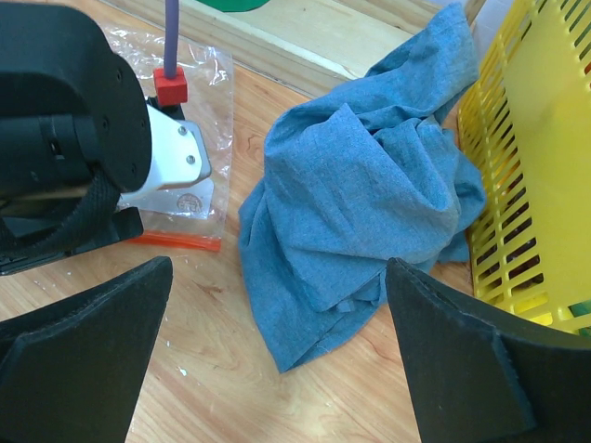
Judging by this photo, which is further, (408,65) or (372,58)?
(372,58)

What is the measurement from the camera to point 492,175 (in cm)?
35.3

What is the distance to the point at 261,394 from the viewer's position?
0.954ft

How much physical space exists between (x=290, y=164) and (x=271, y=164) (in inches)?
0.88

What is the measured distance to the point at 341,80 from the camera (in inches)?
16.72

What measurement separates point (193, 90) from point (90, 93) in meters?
0.346

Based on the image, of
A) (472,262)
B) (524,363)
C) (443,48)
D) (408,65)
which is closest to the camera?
(524,363)

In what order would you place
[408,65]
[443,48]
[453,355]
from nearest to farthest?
[453,355]
[443,48]
[408,65]

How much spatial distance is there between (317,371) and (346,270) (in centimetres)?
9.1

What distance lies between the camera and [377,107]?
32.3 centimetres

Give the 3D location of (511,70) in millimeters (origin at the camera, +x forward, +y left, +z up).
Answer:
(349, -211, 148)

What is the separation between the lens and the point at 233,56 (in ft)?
1.541

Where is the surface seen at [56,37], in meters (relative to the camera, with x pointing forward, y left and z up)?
(0.115, 0.077, 0.059)

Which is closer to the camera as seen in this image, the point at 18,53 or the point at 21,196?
the point at 18,53

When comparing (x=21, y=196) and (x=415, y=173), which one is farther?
(x=415, y=173)

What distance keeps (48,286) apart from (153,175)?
0.185 meters

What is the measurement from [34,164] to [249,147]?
29.6 centimetres

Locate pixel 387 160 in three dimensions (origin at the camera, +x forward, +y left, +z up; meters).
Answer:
(0.242, -0.062, 0.041)

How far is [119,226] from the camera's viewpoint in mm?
247

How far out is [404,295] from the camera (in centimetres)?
12.7

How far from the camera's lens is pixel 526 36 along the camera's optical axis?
334 millimetres

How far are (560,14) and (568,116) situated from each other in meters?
0.099

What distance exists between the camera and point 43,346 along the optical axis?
0.073 meters
